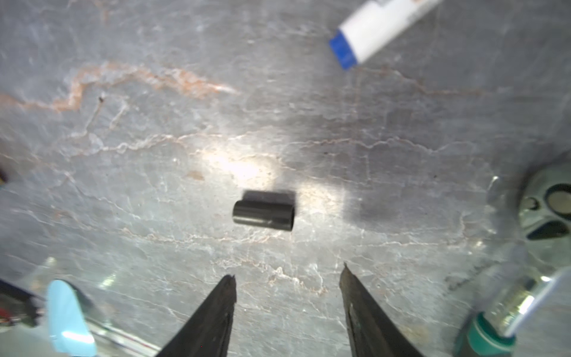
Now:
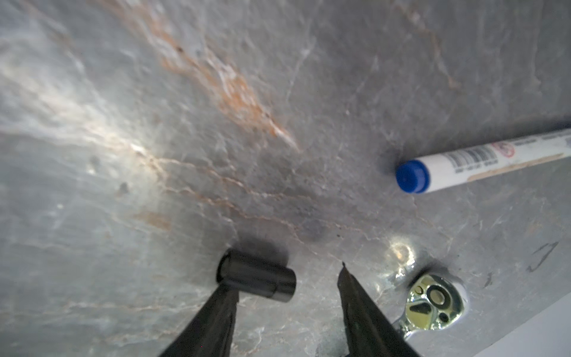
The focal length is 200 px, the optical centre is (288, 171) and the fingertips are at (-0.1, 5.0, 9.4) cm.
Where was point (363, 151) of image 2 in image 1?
[287, 61]
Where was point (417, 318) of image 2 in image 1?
[545, 249]
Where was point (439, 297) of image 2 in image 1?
[566, 202]
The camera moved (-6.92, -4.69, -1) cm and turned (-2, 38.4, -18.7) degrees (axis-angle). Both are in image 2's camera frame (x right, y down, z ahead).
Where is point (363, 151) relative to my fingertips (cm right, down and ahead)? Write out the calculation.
In image 1: (287, 61)
Lens distortion: small
Without the rotation = (287, 61) rotated by (2, -38.4, 18.7) degrees = (181, 11)
Shift in x = 181 - 363 = -182 px
Pixels from centre = 181 - 288 = -107 px
Depth = (focal length * move right - pixels from centre * move ahead) / shift = (200 * (-6.92) - (-107) * (-1)) / (-182) = (-1384 - 107) / (-182) = -1491 / (-182) = 8.2 cm
Right of the camera = (x - centre x) * depth / focal length = (363 - 288) * 8.2 / 200 = 3.1 cm
Down from the camera = (y - centre y) * depth / focal length = (151 - 171) * 8.2 / 200 = -0.8 cm
Offset = (right, down, depth) - fingertips = (3.1, -0.8, 8.2) - (-0.1, 5.0, 9.4) = (3.2, -5.8, -1.2) cm
Would closing now pinch that exact spot? no
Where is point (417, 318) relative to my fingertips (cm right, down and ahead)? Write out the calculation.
In image 1: (545, 249)
Lens distortion: small
Without the rotation = (545, 249) rotated by (2, -38.4, 18.7) degrees = (316, 249)
Shift in x = 316 - 417 = -101 px
Pixels from centre = 316 - 288 = 28 px
Depth = (focal length * move right - pixels from centre * move ahead) / shift = (200 * (-6.92) - 28 * (-1)) / (-101) = (-1384 - (-28)) / (-101) = -1356 / (-101) = 13.4 cm
Right of the camera ≈ 8.6 cm
Down from the camera ≈ 9.2 cm
Offset = (right, down, depth) - fingertips = (8.6, 9.2, 13.4) - (-0.1, 5.0, 9.4) = (8.7, 4.2, 4.0) cm
Would closing now pinch that exact spot? no
